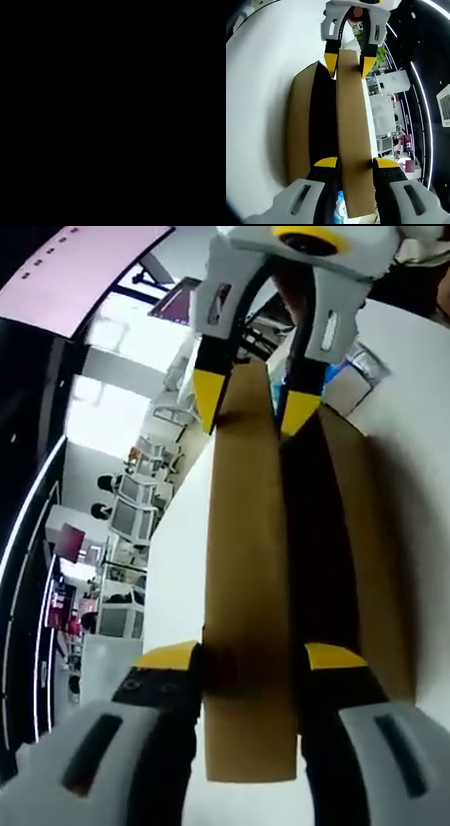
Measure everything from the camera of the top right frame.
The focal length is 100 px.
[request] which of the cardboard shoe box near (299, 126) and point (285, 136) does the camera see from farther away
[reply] point (285, 136)
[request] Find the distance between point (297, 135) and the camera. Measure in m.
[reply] 0.160
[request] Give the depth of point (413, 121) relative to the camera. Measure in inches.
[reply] 168.7
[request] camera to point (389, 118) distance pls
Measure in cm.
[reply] 103.0
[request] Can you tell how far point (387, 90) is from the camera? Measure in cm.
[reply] 499.2
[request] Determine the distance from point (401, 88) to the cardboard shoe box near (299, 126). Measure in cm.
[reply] 588.1
